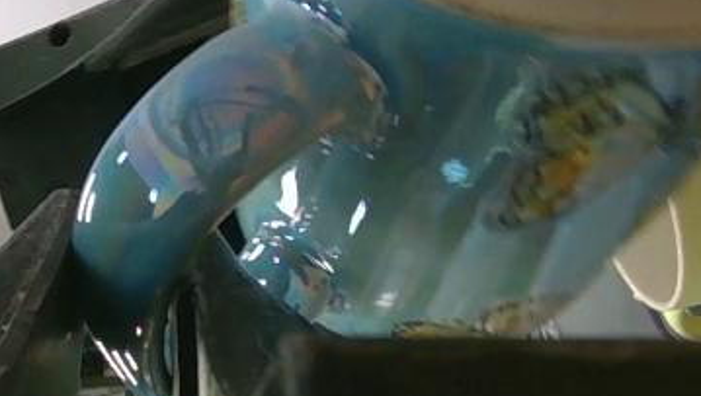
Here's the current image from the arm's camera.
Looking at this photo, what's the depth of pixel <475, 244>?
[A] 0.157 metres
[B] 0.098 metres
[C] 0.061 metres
A
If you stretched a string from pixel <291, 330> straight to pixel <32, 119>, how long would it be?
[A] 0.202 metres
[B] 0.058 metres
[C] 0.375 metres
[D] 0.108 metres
A
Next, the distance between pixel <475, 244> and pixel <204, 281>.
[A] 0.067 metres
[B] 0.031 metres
A
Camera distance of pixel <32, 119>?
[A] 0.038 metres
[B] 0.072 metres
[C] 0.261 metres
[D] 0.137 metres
C
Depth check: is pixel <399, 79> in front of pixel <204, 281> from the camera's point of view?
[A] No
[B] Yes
A
